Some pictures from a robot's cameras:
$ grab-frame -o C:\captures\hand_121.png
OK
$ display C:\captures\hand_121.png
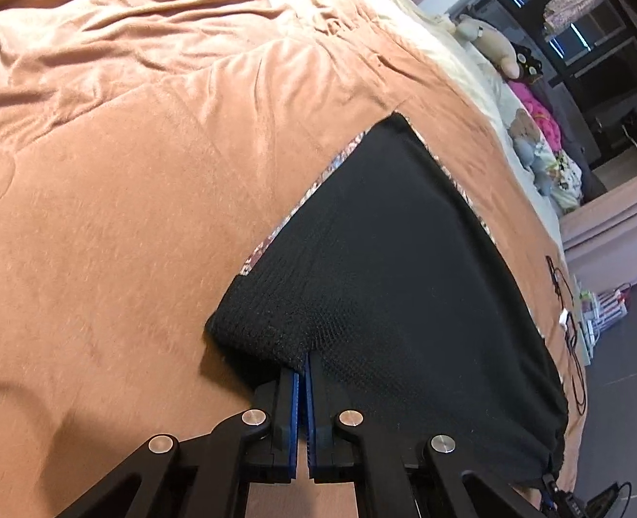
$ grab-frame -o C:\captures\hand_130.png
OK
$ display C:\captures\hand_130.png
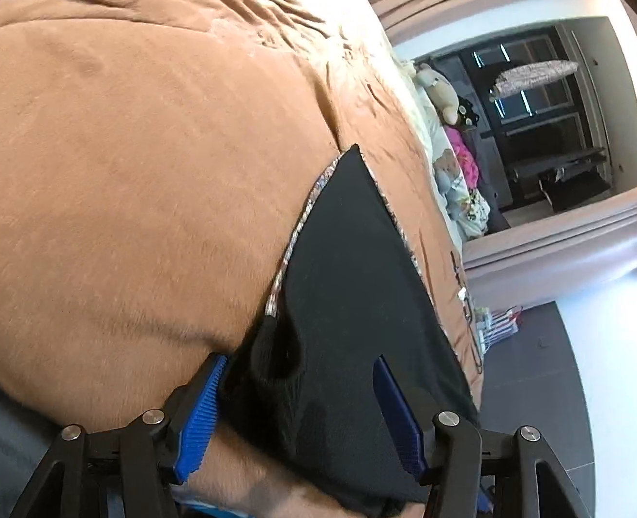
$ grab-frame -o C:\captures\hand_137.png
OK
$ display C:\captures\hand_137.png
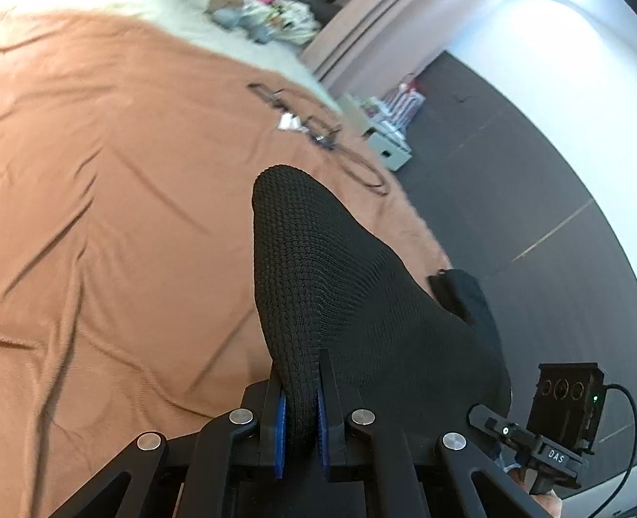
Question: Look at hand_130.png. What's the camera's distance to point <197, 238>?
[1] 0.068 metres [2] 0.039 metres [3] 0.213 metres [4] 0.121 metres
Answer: 4

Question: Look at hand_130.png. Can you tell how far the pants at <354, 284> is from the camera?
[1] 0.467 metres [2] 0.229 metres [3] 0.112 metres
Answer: 2

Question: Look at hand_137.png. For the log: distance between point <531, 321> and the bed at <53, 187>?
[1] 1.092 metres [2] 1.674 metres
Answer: 2

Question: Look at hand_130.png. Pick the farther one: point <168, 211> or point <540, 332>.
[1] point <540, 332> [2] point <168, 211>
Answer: 1

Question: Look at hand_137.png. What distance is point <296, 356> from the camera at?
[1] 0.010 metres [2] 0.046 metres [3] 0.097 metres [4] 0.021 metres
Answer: 3

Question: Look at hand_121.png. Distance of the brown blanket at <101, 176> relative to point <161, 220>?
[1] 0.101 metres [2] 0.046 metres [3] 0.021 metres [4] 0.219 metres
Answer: 2

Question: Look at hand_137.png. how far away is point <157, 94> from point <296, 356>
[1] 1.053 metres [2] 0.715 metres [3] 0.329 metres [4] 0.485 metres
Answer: 4

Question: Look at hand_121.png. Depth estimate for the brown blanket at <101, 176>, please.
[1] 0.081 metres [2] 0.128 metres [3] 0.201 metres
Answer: 2

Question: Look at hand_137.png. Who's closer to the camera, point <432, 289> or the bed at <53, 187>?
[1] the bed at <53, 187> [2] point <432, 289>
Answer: 1

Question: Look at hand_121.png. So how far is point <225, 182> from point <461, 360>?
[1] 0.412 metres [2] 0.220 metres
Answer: 2

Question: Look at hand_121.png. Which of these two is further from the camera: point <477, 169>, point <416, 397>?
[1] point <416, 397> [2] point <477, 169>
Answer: 2

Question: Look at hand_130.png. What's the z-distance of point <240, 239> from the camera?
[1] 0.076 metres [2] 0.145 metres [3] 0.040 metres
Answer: 2

